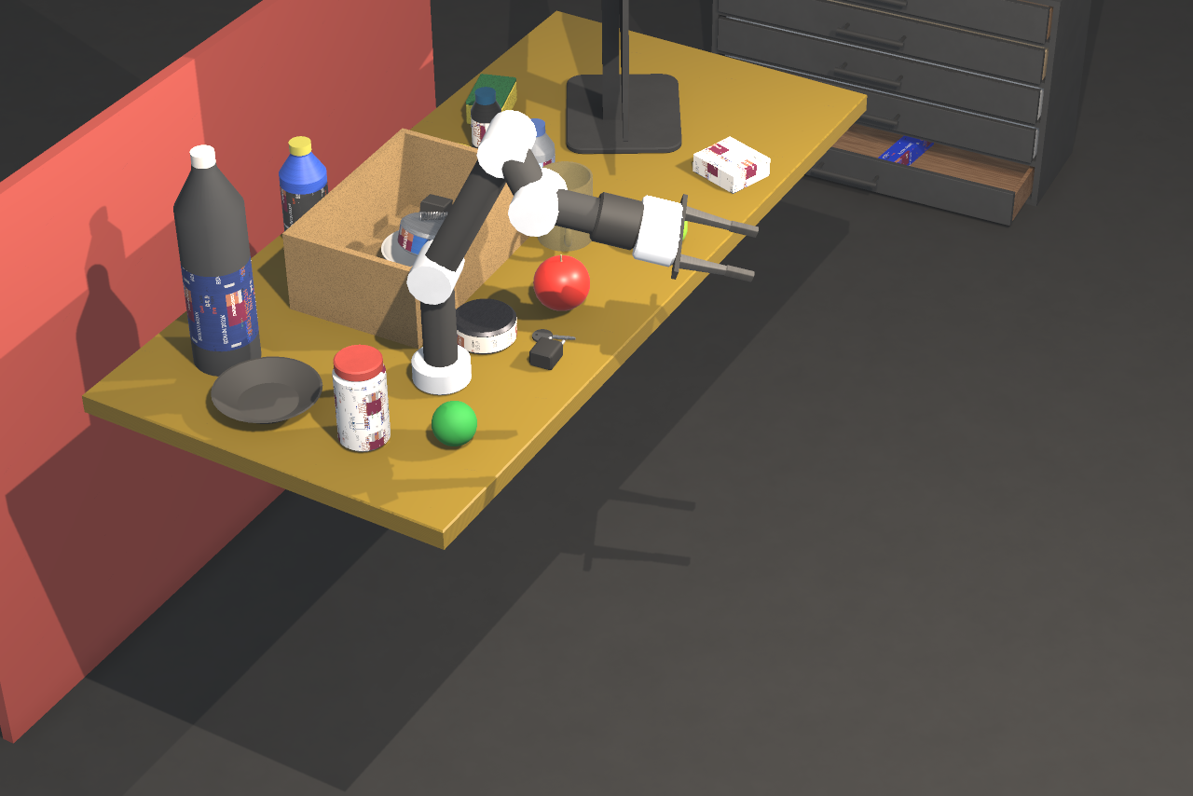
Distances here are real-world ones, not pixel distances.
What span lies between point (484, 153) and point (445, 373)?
0.338 m

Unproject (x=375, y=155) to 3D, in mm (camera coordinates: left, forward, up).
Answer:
(303, 3348, 332)

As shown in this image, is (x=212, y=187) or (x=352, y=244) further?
(x=352, y=244)

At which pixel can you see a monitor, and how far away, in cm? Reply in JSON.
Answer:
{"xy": [603, 100], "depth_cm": 361.2}

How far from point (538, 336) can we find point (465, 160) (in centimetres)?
31.2

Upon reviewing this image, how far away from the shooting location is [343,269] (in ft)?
10.421

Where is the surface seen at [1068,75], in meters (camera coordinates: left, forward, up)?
(-0.920, 4.764, 0.629)

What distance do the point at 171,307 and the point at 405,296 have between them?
2.166 feet

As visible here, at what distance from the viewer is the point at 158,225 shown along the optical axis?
3.588m

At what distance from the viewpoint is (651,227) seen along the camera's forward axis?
2.880m

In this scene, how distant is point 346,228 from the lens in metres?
3.322

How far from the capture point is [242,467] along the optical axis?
302.8cm

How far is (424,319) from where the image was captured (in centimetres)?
306.3

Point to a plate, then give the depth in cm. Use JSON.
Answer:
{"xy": [267, 390], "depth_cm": 311.6}

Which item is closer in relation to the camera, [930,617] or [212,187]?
[212,187]

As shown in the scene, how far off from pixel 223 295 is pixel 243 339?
79 millimetres

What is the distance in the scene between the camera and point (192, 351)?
3162 millimetres

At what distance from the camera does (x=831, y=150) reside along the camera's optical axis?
4.832m

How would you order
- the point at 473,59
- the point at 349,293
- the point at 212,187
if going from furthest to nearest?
the point at 473,59 → the point at 349,293 → the point at 212,187
